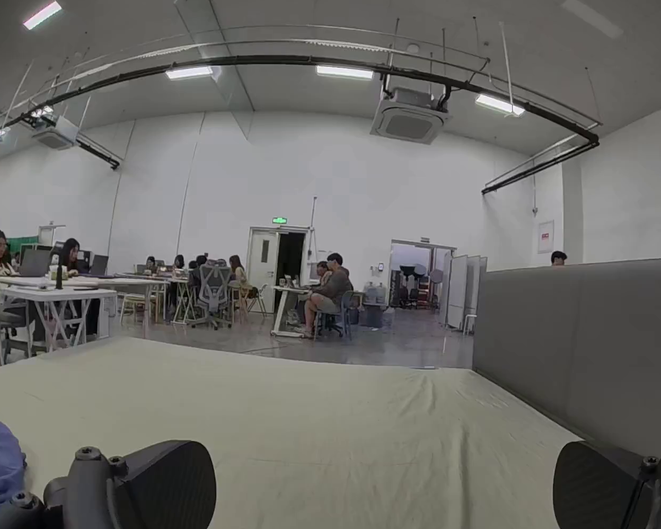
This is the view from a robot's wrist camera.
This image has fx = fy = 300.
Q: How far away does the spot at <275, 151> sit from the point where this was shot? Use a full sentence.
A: The range from the camera to the spot at <275, 151> is 24.4 ft.
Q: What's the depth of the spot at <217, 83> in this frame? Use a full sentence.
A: Along the camera's viewing axis, the spot at <217, 83> is 16.9 ft out.
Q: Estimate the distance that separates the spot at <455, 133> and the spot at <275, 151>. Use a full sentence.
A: The actual distance between the spot at <455, 133> and the spot at <275, 151> is close to 15.9 ft.
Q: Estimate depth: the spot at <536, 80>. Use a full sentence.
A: The camera sees the spot at <536, 80> at a depth of 14.2 ft.
